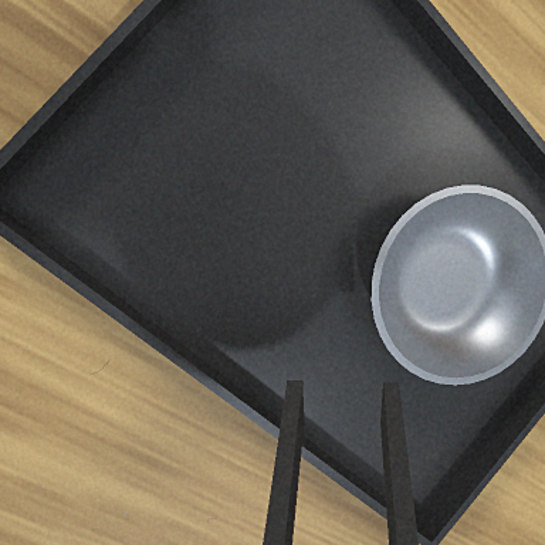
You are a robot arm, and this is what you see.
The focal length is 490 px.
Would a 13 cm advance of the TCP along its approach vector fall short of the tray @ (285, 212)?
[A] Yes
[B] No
[B] No
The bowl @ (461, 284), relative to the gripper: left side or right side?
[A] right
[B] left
[A] right
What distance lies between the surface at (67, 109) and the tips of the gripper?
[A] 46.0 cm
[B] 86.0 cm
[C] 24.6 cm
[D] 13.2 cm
[D] 13.2 cm
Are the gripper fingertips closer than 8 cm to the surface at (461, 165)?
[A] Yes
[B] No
[B] No
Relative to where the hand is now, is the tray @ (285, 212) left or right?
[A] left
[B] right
[A] left
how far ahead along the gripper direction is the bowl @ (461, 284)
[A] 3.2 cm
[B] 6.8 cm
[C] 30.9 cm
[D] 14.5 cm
[B] 6.8 cm
